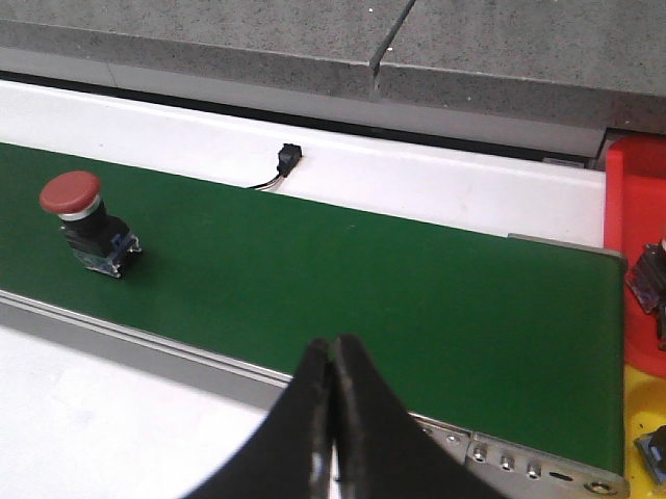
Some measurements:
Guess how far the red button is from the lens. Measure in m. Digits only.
0.337
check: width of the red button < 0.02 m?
Nope.
